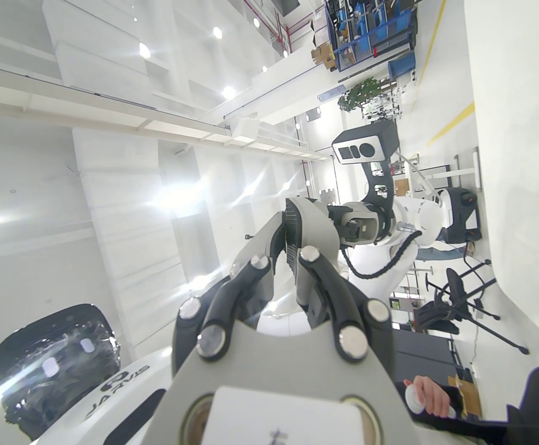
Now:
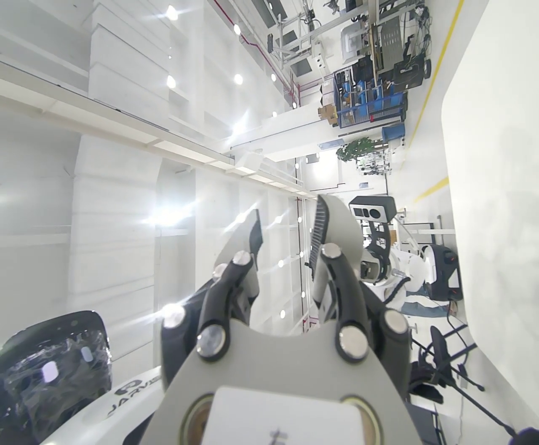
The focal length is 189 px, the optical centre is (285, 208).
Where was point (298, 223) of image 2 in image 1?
[306, 186]
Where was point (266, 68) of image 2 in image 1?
[246, 12]
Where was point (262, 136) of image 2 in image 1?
[256, 98]
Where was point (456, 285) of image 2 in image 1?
[474, 225]
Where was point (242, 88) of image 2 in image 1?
[224, 43]
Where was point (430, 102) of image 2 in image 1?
[445, 16]
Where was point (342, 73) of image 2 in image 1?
[334, 0]
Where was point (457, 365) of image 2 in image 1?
[473, 300]
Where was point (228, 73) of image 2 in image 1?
[204, 27]
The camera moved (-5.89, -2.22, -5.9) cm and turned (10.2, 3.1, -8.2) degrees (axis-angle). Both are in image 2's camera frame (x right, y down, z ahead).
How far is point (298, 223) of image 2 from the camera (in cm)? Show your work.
Match in image 1: (306, 186)
Lens distortion: small
Corrected for the turn = (306, 186) rotated by (-10.2, -3.1, 8.2) degrees = (296, 222)
Shift in x = 296 - 298 = -2 px, too small to triangulate
Depth by eye ≈ 794.3 cm
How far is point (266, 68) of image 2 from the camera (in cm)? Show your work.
Match in image 1: (246, 12)
Lens distortion: small
Corrected for the turn = (246, 12) rotated by (-10.2, -3.1, 8.2) degrees = (264, 67)
Shift in x = 264 - 266 = -2 px, too small to triangulate
Depth by eye ≈ 629.1 cm
